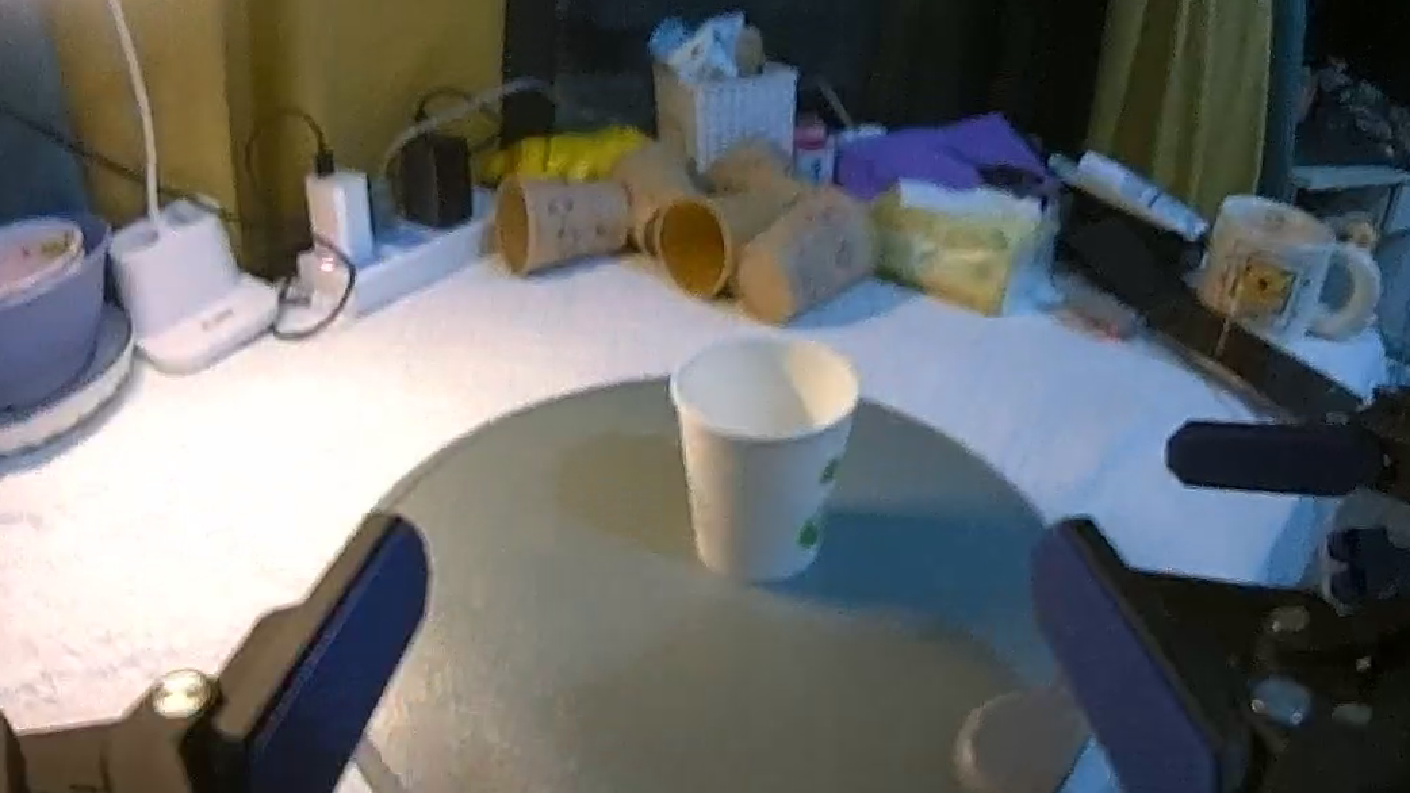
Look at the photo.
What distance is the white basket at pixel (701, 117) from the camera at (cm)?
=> 65.8 centimeters.
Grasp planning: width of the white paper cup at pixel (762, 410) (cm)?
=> 6.0 centimeters.
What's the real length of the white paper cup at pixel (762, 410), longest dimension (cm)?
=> 9.9 centimeters.
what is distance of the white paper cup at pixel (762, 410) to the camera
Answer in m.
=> 0.349 meters.
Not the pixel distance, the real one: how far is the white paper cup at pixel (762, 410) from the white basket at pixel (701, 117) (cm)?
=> 36.8 centimeters.
